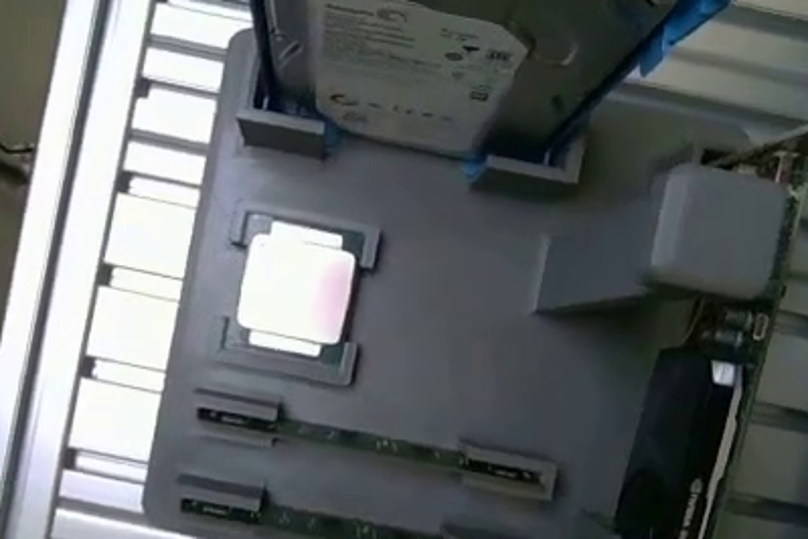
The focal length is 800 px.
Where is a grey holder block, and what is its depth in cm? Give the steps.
Position in the image: (703, 234)
Edge pixels: (656, 177), (664, 292)
Size in the image = √((664 - 656)² + (292 - 177)²) = 115 px
Physical size ≈ 2.9 cm
Depth = focal length × physical size / size in the image = 800 × 2.9 / 115 = 20.2 cm
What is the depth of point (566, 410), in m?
0.326
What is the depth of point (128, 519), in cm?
34.3
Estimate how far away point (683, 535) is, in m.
0.257
